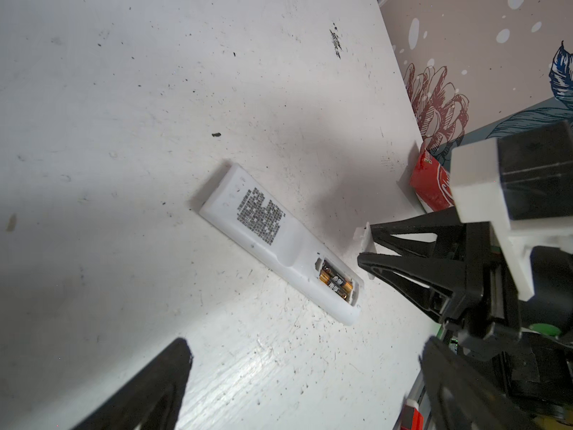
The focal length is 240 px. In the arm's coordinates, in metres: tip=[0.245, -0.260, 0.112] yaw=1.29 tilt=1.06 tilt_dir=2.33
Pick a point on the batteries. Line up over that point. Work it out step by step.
Batteries: at (336, 283)
Where the gripper would land: (201, 336)
Gap right in the image ~ 0.115 m
Gap up in the image ~ 0.037 m
Image right, in the arm's axes = (cos(yaw), sin(yaw)) = (cos(1.29), sin(1.29)) = (0.277, 0.961)
Image up, in the arm's axes = (-sin(yaw), cos(yaw)) = (-0.961, 0.277)
Move = gap right * image right + gap up * image up = 0.115 * (0.277, 0.961) + 0.037 * (-0.961, 0.277) = (-0.004, 0.121) m
New position = tip + move = (0.245, -0.260) + (-0.004, 0.121) = (0.241, -0.139) m
Length of the move = sqrt((-0.004)**2 + 0.121**2) = 0.121 m
Lined up before moving (within 0.02 m)? 0.121 >= 0.02, so no
